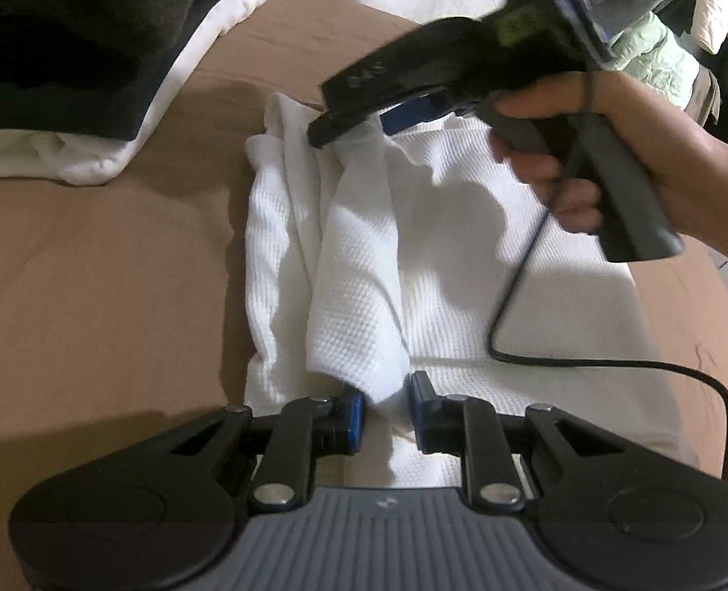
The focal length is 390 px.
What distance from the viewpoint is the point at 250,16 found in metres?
0.40

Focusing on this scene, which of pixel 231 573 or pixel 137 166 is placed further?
pixel 137 166

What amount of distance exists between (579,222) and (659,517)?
0.16 m

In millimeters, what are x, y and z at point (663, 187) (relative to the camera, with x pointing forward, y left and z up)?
(141, -143, 55)

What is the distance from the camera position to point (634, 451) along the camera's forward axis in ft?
0.20

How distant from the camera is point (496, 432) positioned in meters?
0.08

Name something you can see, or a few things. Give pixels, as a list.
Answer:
- brown bed sheet [95, 294]
- white waffle-knit garment [358, 262]

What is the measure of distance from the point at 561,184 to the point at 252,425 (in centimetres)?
16.6

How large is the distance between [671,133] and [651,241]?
54 millimetres

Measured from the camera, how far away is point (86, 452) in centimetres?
13.1

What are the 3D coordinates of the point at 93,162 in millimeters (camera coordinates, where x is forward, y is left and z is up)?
(192, 173, 86)

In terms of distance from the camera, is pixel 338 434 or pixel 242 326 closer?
pixel 338 434

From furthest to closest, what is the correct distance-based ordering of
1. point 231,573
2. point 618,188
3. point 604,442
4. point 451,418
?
point 618,188 > point 451,418 > point 604,442 > point 231,573

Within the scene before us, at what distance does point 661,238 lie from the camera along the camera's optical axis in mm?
141

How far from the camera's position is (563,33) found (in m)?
0.12

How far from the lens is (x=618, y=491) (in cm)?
5.2

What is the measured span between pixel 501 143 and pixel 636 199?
7.6cm

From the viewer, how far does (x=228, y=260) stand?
20.1cm
